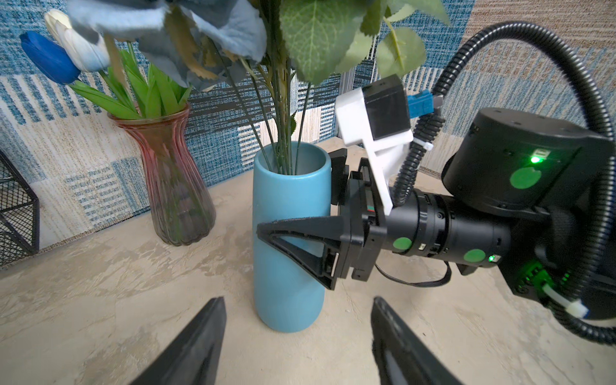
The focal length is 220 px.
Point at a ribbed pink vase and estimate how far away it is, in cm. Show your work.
Pixel: (180, 201)
Edges: (151, 118), (182, 244)
Apparent size = √((182 − 151)² + (244 − 118)²) = 130 px
Actual size ≈ 20.3 cm
Distance from the camera = focal length × actual size ÷ apparent size = 220 × 20.3 ÷ 130 = 34.4 cm
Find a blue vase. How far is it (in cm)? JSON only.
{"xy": [289, 294], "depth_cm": 23.4}
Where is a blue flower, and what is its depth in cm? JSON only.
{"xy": [48, 55], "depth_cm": 21.0}
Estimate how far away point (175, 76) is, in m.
0.131
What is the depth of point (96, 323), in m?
0.282
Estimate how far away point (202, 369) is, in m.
0.078
